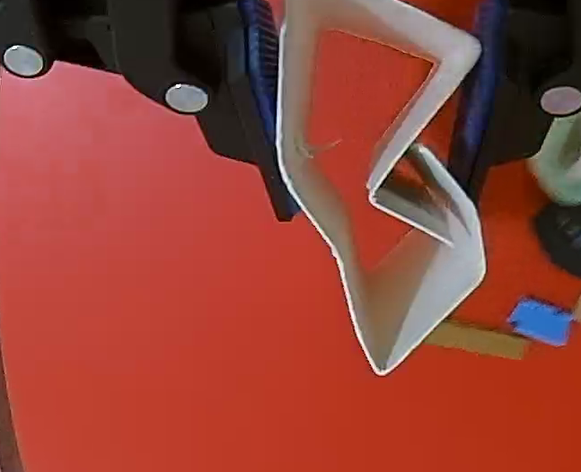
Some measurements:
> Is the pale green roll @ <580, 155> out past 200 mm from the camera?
no
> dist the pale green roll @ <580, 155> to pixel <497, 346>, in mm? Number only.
103
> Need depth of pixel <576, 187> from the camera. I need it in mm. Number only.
170
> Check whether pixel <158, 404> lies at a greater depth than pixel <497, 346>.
yes
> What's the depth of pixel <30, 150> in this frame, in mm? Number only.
228
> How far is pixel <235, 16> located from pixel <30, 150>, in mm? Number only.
188
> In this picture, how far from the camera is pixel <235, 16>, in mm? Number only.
74
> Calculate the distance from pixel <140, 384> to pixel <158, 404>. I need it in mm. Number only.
15
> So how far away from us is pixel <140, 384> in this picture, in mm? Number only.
269
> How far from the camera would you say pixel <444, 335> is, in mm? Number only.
233
